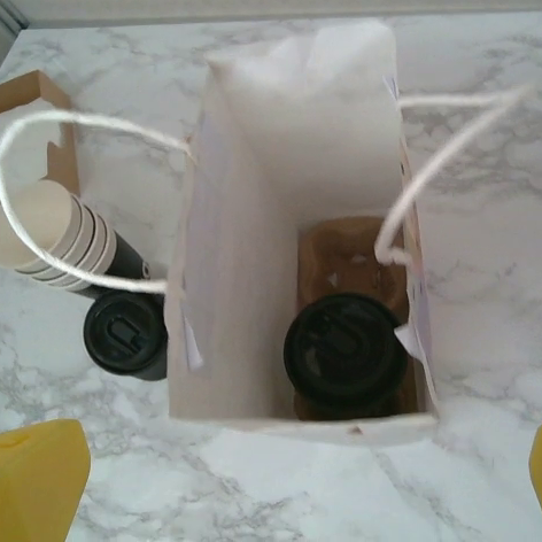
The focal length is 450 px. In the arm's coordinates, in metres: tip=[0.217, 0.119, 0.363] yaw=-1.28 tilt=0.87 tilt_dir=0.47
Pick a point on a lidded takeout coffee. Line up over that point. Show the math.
Lidded takeout coffee: pixel (345, 349)
Spot straight below the gripper: (394, 466)
Offset right in the image ≈ -0.021 m
Offset up in the image ≈ 0.073 m
Image right, in the arm's axes = (cos(yaw), sin(yaw)) = (cos(-1.28), sin(-1.28)) = (0.287, -0.958)
Image up, in the arm's axes = (-sin(yaw), cos(yaw)) = (0.958, 0.287)
Move = offset right × image right + offset up × image up = -0.021 × (0.287, -0.958) + 0.073 × (0.958, 0.287) = (0.064, 0.041) m
New position = tip + move = (0.217, 0.119) + (0.064, 0.041) = (0.281, 0.160) m
Distance to move = √(0.064² + 0.041²) = 0.076 m
Lined up to begin with (within 0.02 m)? 0.076 ≥ 0.02, so no
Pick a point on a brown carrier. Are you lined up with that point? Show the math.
Brown carrier: pixel (335, 249)
Spot straight below the gripper: (394, 466)
Offset right in the image ≈ -0.044 m
Offset up in the image ≈ 0.210 m
Image right, in the arm's axes = (cos(yaw), sin(yaw)) = (cos(-1.28), sin(-1.28)) = (0.287, -0.958)
Image up, in the arm's axes = (-sin(yaw), cos(yaw)) = (0.958, 0.287)
Move = offset right × image right + offset up × image up = -0.044 × (0.287, -0.958) + 0.210 × (0.958, 0.287) = (0.189, 0.102) m
New position = tip + move = (0.217, 0.119) + (0.189, 0.102) = (0.406, 0.221) m
Distance to move = √(0.189² + 0.102²) = 0.215 m
Lined up (within 0.02 m)? 0.215 ≥ 0.02, so no
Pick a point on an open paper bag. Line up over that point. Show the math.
Open paper bag: pixel (284, 163)
Spot straight below the gripper: (394, 466)
Offset right in the image ≈ -0.061 m
Offset up in the image ≈ 0.221 m
Image right, in the arm's axes = (cos(yaw), sin(yaw)) = (cos(-1.28), sin(-1.28)) = (0.287, -0.958)
Image up, in the arm's axes = (-sin(yaw), cos(yaw)) = (0.958, 0.287)
Move = offset right × image right + offset up × image up = -0.061 × (0.287, -0.958) + 0.221 × (0.958, 0.287) = (0.194, 0.122) m
New position = tip + move = (0.217, 0.119) + (0.194, 0.122) = (0.411, 0.241) m
Distance to move = √(0.194² + 0.122²) = 0.229 m
Lined up to begin with (within 0.02 m)? 0.229 ≥ 0.02, so no
